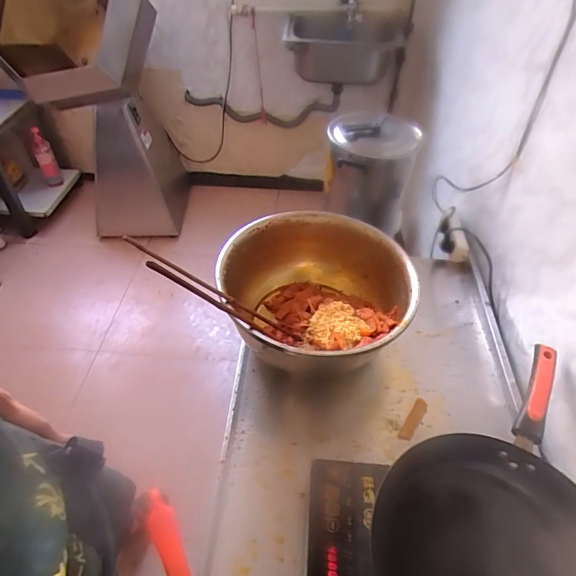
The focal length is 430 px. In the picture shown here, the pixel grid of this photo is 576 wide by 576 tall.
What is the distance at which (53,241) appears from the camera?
2131 mm

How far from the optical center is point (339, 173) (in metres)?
1.17

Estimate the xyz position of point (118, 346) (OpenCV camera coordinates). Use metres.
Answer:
(-0.667, 0.229, 1.680)

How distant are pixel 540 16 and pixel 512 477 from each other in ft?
2.85

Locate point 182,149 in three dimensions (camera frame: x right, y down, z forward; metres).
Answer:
(-0.580, -0.760, 2.343)

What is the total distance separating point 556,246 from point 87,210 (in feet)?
7.04

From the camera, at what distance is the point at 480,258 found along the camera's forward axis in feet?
3.43

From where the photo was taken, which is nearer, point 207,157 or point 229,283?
point 229,283

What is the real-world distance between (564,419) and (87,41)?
5.858ft

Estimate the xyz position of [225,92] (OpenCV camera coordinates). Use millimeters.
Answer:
(-312, -974, 2132)

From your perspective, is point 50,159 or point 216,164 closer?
point 50,159

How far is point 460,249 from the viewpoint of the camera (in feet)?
3.64

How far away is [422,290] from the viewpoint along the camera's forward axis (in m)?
1.05

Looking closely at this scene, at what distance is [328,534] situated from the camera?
23.72 inches

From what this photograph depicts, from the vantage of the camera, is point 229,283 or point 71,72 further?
point 71,72

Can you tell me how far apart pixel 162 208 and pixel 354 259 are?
1575 mm

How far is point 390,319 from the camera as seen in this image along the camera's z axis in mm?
877

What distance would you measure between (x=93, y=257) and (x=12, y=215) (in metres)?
0.41

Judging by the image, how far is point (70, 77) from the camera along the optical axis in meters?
1.53

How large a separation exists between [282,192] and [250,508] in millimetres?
1962

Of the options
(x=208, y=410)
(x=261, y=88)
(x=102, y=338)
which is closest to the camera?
(x=208, y=410)

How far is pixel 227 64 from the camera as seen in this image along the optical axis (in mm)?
2019

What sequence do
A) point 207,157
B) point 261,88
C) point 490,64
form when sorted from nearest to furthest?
point 490,64 < point 261,88 < point 207,157
